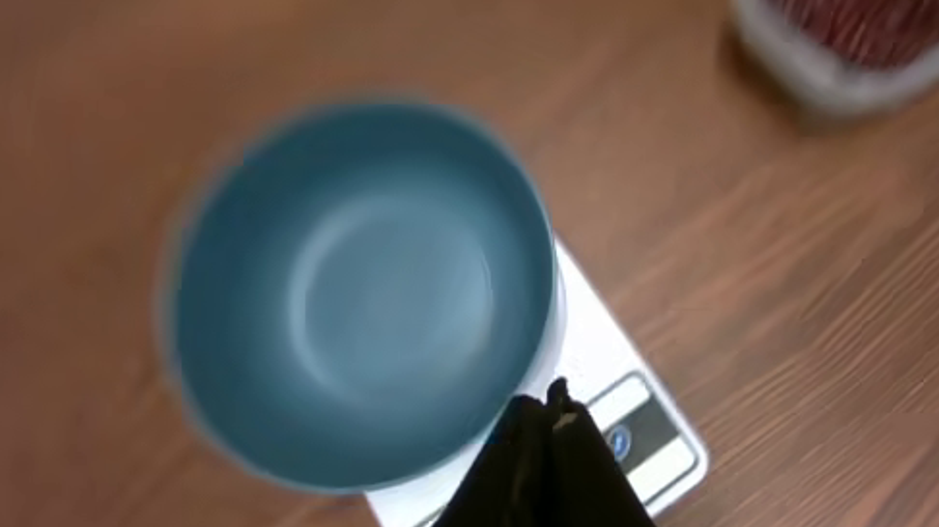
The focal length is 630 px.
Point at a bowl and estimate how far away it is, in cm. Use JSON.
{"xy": [362, 292], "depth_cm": 32.9}
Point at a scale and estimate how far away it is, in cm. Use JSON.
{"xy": [654, 439], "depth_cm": 31.7}
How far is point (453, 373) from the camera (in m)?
0.317
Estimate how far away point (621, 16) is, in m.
0.418
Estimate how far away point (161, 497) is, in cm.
33.9
